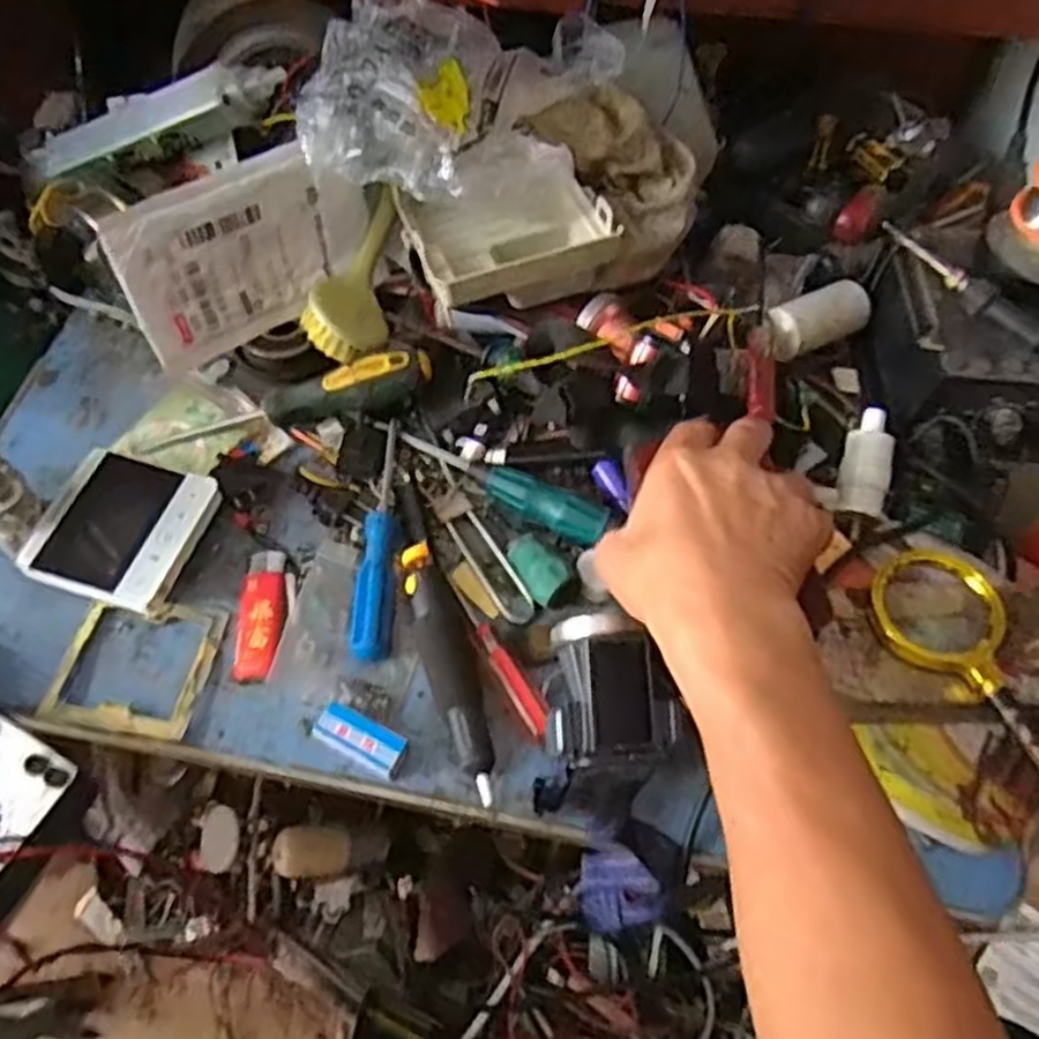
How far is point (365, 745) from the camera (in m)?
0.48
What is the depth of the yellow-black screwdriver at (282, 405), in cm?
58.7
